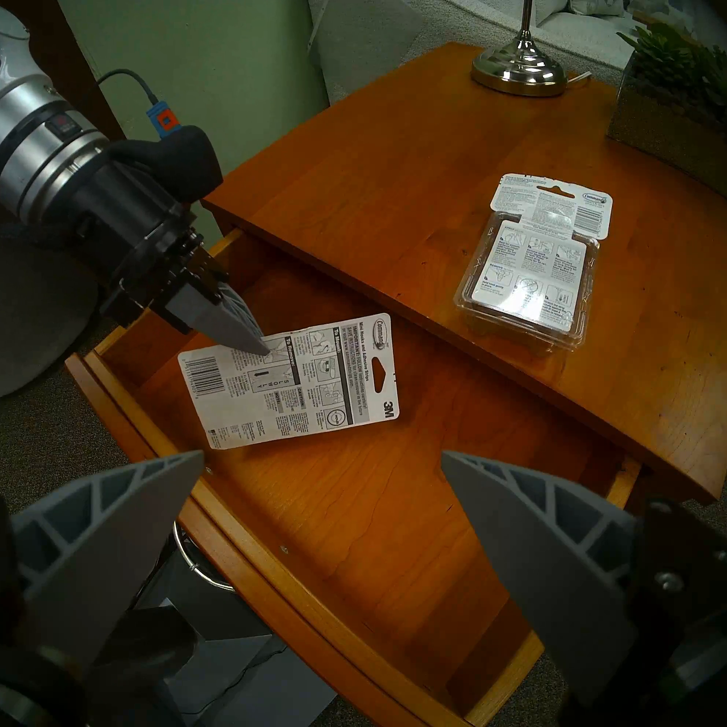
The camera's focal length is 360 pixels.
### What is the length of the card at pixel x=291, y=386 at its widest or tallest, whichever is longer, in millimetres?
roughly 171 millimeters

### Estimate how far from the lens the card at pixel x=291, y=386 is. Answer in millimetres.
roughly 293 millimeters

